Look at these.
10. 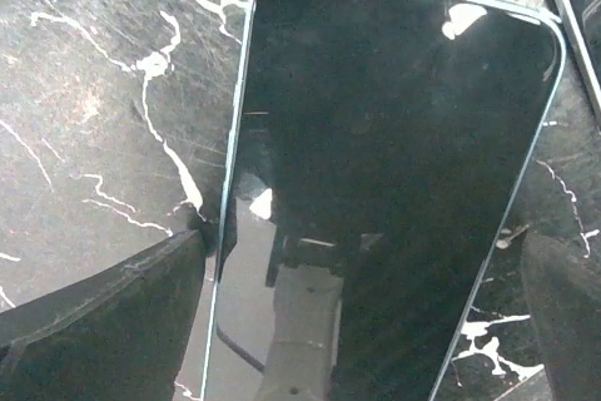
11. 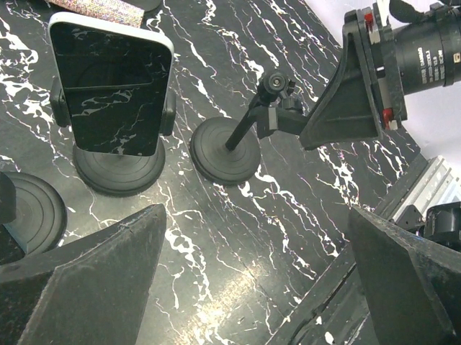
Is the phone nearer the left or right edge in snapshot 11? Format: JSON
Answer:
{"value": "left"}
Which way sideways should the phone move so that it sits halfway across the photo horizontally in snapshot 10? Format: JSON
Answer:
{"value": "left"}
